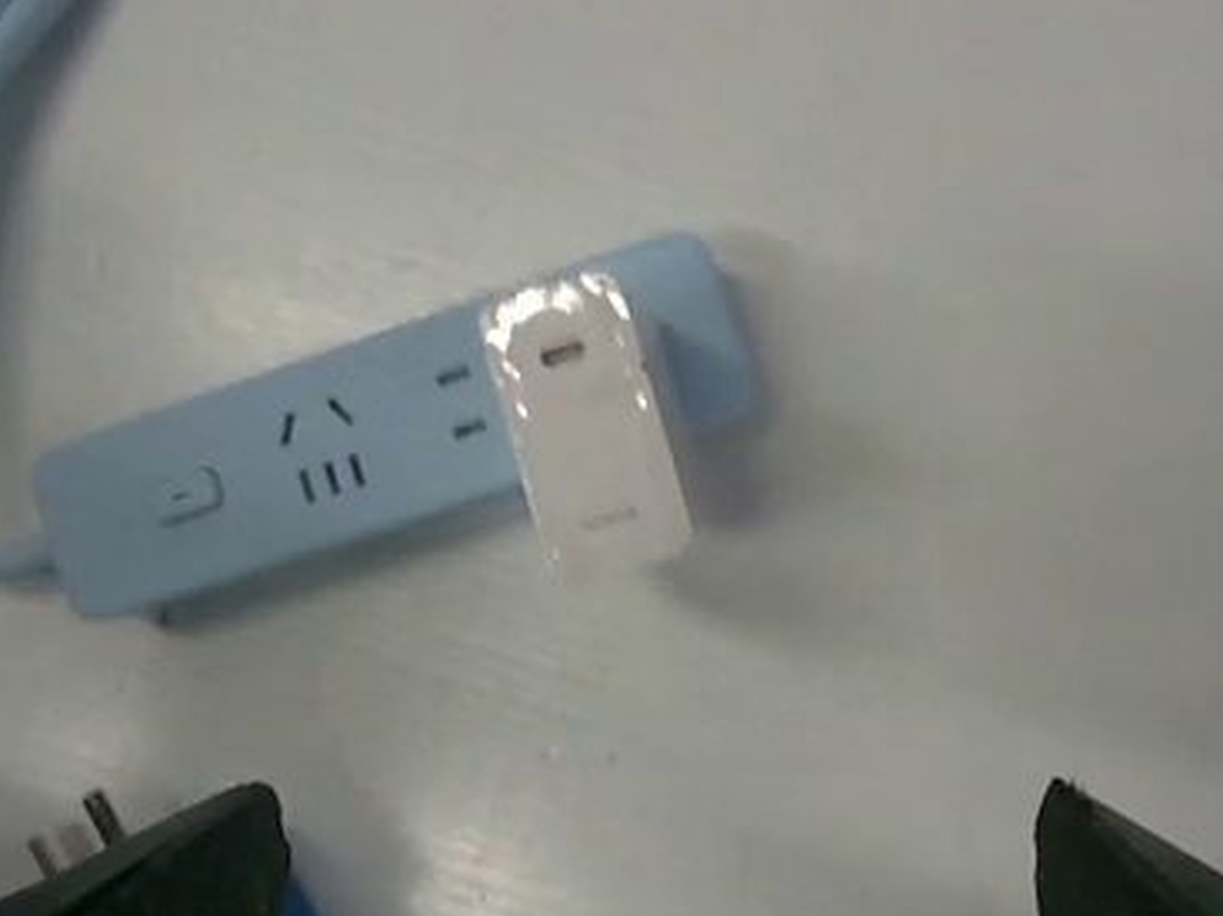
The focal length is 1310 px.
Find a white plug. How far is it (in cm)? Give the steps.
Pixel: (574, 358)
Edge pixels: (553, 282), (634, 564)
Size in pixels = √((634 − 553)² + (564 − 282)²) = 293 px
Physical size ≈ 5.4 cm
Depth = focal length × physical size ÷ size in pixels = 1310 × 5.4 ÷ 293 = 24.1 cm
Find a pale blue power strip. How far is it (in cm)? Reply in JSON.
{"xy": [374, 434], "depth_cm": 30.5}
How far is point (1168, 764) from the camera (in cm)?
31.6
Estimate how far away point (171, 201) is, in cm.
33.5
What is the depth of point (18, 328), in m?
0.34
